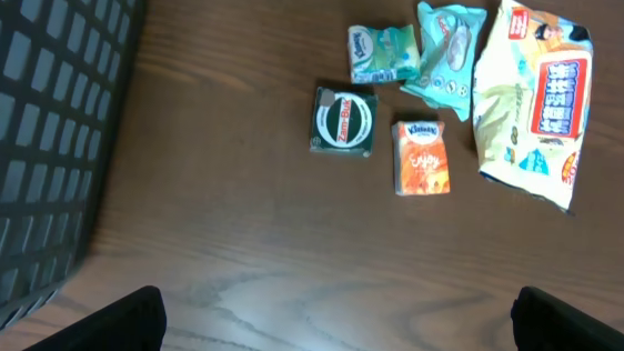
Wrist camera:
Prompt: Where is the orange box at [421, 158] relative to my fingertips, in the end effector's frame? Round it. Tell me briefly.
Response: Move 8 centimeters right, 7 centimeters down and 26 centimeters forward.

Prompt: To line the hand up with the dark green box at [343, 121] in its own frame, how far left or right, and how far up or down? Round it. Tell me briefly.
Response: Move the gripper 1 centimeter right and 4 centimeters down.

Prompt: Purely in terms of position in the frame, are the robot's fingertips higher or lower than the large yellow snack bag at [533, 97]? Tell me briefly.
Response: In the frame, the robot's fingertips appear lower than the large yellow snack bag at [533, 97].

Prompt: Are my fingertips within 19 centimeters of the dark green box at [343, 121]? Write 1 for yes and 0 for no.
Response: 0

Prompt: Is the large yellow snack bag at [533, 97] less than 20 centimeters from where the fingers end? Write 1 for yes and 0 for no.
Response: 0

